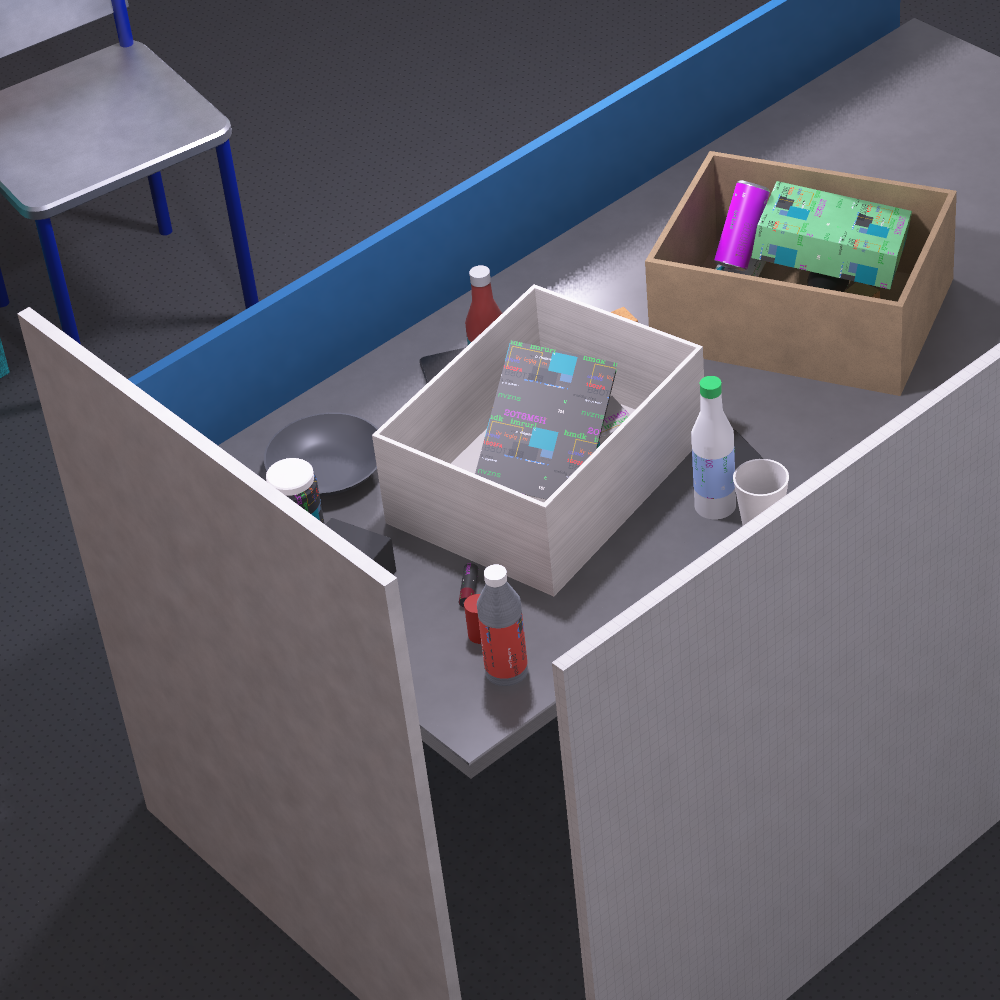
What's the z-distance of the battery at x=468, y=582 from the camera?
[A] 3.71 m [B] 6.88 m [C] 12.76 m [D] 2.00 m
[A]
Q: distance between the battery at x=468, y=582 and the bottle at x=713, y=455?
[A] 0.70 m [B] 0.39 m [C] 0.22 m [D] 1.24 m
[B]
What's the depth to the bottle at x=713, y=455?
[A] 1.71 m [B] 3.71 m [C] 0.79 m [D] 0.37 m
[B]
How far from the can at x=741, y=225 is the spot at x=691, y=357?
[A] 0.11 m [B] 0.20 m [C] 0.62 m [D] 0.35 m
[D]
